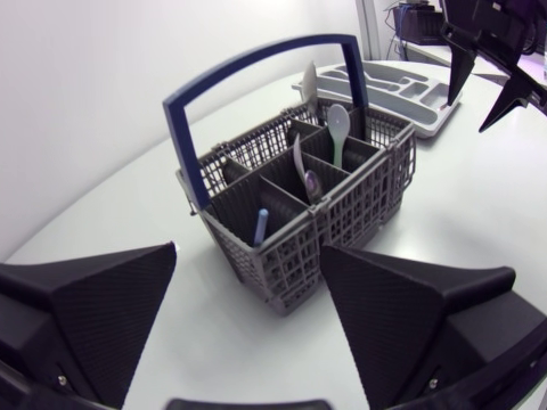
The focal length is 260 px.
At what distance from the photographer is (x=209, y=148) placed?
536 mm

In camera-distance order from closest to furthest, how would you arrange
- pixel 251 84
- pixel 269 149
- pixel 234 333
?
pixel 234 333
pixel 269 149
pixel 251 84

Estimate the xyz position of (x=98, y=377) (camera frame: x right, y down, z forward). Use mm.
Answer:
(-48, 52, 50)

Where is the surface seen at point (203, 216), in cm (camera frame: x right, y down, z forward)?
(-5.6, 1.0, 20.1)

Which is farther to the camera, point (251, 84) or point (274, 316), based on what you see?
point (251, 84)

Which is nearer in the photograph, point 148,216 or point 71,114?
point 148,216

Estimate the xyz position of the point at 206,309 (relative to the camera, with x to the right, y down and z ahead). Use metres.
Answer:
(-0.071, 0.116, 0.261)

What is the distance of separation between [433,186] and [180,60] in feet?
2.169

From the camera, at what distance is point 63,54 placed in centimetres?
36.0

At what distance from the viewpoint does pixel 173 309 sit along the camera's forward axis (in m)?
0.266

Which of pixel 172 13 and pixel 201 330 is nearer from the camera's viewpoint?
pixel 201 330

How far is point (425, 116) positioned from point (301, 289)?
42.5 centimetres

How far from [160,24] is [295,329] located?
0.717 m

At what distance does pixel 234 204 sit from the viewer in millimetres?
221

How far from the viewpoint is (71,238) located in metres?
0.400

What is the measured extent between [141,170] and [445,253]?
594 millimetres

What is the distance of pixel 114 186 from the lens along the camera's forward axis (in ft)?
1.676

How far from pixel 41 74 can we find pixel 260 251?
2.030ft

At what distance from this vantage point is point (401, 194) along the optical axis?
273mm

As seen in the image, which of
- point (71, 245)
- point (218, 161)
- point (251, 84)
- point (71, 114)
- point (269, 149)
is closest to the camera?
point (218, 161)

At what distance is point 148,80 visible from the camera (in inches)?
21.68

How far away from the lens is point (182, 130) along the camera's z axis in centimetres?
15.9

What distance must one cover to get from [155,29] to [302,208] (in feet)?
2.066
